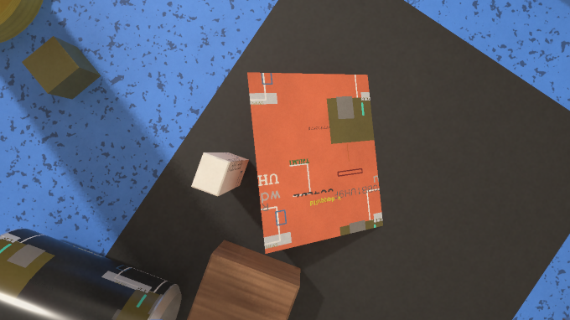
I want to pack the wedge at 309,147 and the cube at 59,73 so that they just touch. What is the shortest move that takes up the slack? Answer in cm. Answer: About 11.1 centimetres
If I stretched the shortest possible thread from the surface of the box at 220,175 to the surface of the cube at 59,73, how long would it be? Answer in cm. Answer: About 10.6 centimetres
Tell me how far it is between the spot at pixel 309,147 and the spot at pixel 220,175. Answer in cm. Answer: About 6.6 centimetres
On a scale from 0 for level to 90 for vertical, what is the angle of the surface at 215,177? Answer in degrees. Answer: About 0°
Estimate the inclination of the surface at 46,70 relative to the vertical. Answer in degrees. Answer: About 90°
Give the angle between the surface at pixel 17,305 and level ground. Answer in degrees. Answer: About 27°
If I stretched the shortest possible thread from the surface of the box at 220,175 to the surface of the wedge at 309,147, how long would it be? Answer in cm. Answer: About 1.1 centimetres
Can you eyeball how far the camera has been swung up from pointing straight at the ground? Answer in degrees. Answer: About 3°
